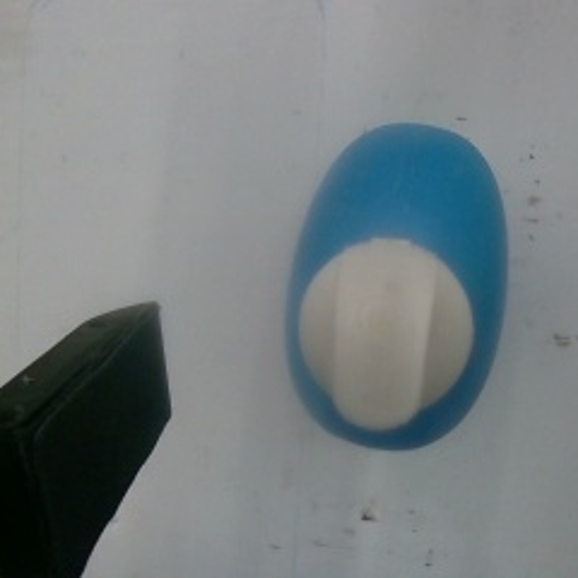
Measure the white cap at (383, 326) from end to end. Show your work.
True size ≈ 3.2 cm
Endpoints: (332, 258), (436, 397)
Size in pixels = √((436 - 332)² + (397 - 258)²) = 174 px
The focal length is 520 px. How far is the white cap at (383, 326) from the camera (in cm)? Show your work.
Depth = focal length × true size / size in pixels = 520 × 3.2 / 174 = 9.6 cm
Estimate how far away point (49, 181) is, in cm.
30.6
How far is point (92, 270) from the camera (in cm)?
30.6
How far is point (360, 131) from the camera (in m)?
0.282
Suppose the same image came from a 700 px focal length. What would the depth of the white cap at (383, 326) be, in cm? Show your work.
Depth = focal length × true size / size in pixels = 700 × 3.2 / 174 = 12.9 cm
